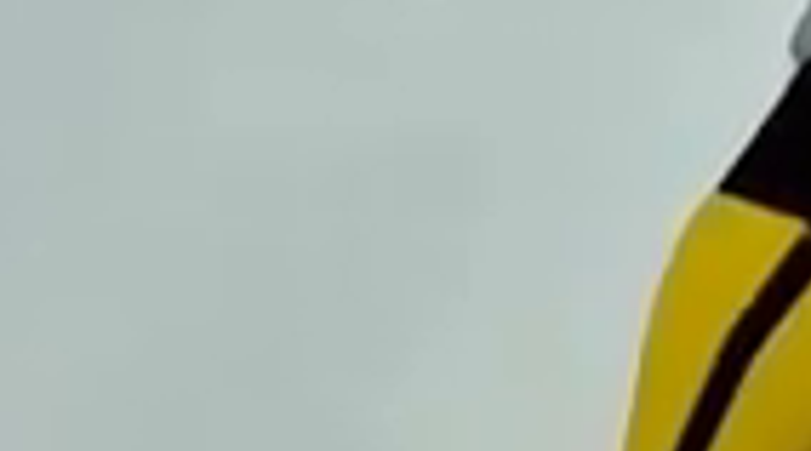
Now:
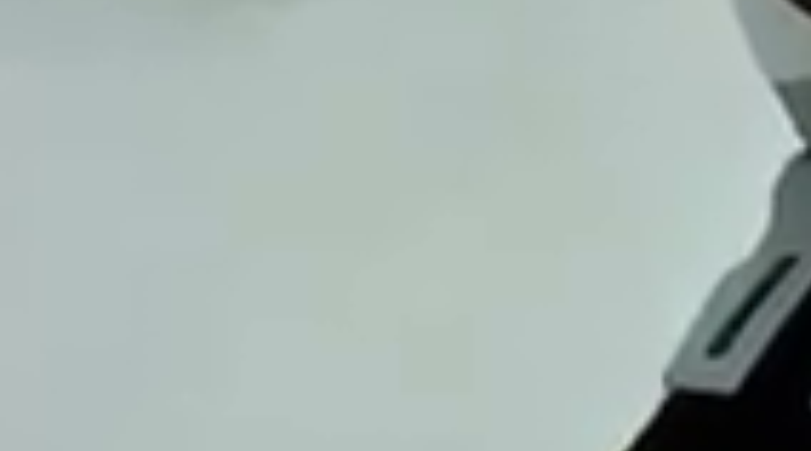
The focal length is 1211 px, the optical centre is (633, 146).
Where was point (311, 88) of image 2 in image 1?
out of view
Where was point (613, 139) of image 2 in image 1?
out of view
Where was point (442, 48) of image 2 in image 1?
out of view
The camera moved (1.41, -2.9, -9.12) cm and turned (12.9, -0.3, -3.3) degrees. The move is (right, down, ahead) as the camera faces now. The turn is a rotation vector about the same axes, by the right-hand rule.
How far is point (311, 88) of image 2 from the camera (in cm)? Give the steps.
Same point in image 1: out of view, so can't triangulate
Depth: about 55.3 cm
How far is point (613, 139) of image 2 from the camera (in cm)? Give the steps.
Same point in image 1: out of view, so can't triangulate
Depth: about 51.3 cm
